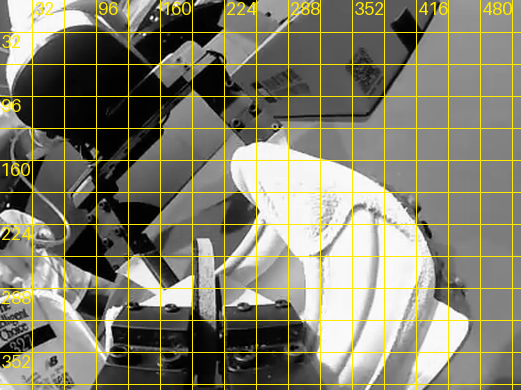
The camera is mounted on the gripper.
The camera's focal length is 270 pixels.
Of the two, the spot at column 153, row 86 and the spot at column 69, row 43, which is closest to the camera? spot at column 69, row 43
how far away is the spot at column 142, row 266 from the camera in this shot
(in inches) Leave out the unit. 5.6
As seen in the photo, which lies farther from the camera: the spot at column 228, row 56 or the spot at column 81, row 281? spot at column 228, row 56
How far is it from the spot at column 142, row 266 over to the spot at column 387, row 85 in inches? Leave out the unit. 13.0
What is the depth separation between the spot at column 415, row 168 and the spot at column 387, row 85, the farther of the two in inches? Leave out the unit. 4.1
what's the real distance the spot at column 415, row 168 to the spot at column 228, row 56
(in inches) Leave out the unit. 100.8
